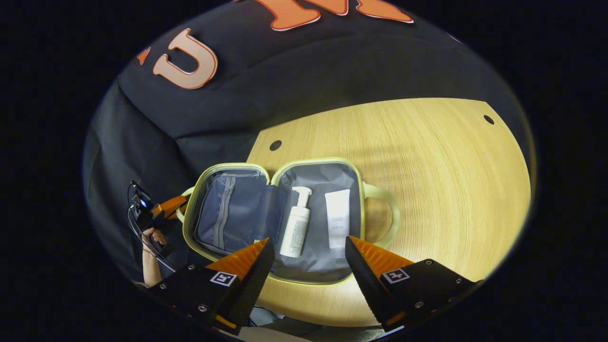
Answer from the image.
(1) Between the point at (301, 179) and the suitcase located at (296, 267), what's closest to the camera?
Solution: the suitcase located at (296, 267)
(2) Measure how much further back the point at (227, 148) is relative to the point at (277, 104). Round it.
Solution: 17cm
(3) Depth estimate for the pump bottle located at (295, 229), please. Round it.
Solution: 29cm
